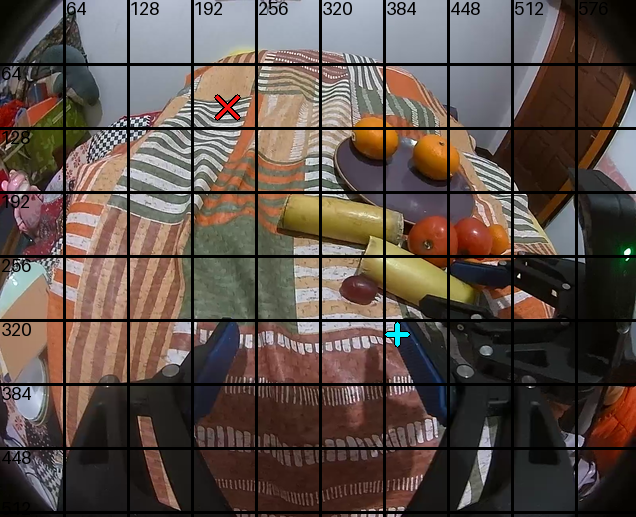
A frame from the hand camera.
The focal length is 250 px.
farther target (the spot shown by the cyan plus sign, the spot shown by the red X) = spot shown by the red X
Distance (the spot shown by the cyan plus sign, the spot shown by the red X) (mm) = 427
